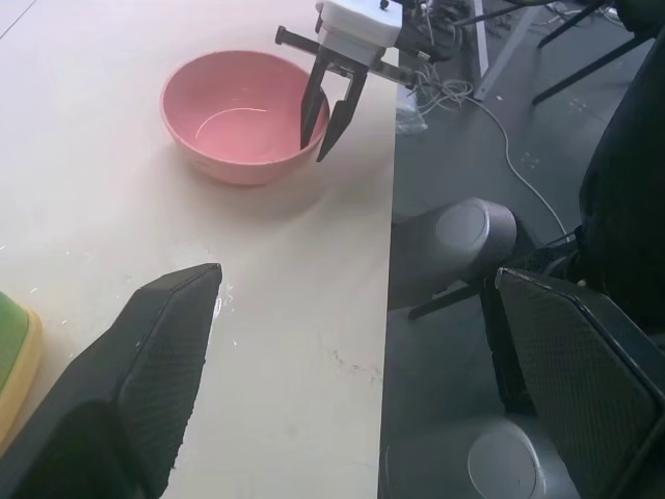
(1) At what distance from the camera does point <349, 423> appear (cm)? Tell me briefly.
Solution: I'd say 29.5 centimetres.
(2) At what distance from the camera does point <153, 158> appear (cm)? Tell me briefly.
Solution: I'd say 37.1 centimetres.
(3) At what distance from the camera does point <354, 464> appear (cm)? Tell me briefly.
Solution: I'd say 28.3 centimetres.
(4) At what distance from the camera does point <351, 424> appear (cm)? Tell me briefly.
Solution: I'd say 29.4 centimetres.
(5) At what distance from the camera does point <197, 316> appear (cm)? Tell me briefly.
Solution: I'd say 8.5 centimetres.
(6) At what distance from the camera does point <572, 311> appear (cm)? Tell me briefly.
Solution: I'd say 7.4 centimetres.
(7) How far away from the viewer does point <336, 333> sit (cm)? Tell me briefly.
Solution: 32.4 centimetres or so.
